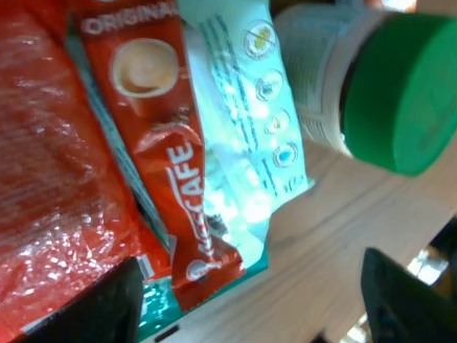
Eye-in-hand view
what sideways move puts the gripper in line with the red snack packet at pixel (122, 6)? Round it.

left: 3 cm

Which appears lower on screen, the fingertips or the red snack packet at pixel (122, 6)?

the fingertips

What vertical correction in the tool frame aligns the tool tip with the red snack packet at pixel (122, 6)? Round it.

up: 7 cm

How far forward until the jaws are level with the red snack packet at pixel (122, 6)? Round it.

2 cm

